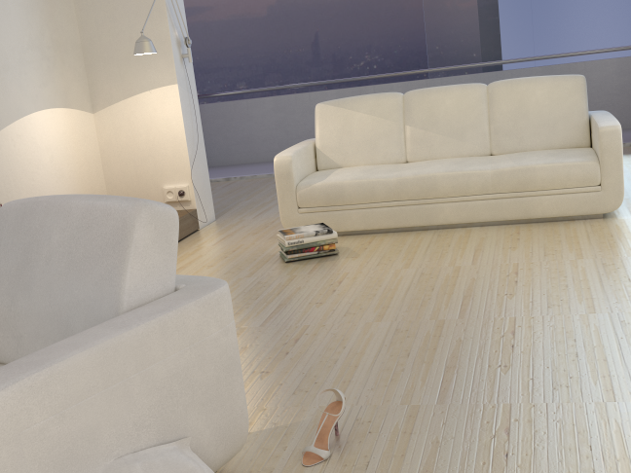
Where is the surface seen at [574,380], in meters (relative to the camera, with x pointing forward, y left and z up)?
(2.91, -0.87, -0.49)

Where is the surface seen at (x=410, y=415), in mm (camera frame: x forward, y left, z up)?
(2789, -308, -579)

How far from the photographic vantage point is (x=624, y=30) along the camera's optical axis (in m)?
7.91

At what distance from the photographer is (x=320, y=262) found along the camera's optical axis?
198 inches

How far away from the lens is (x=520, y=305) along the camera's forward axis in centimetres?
378

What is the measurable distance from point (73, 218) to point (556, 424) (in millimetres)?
1545

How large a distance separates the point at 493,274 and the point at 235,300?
131 cm

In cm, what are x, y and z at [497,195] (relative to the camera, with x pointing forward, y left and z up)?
(535, -112, 26)

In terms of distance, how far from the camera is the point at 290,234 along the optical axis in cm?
512

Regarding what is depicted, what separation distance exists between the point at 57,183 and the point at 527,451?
4335 mm

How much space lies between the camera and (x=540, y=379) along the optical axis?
295 cm

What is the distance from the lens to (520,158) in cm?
547

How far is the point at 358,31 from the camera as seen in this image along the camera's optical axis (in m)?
14.0

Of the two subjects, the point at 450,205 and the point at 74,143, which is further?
the point at 74,143

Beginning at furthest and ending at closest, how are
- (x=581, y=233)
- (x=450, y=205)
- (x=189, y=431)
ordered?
1. (x=450, y=205)
2. (x=581, y=233)
3. (x=189, y=431)

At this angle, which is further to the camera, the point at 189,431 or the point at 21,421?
the point at 189,431

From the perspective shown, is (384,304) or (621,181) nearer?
(384,304)

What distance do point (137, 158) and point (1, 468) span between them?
487 cm

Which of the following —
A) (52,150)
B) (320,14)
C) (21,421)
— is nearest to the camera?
(21,421)

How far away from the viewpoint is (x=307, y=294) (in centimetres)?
437

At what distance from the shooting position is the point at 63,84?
611 centimetres

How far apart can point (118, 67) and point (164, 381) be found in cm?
460

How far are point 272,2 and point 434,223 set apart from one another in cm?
863
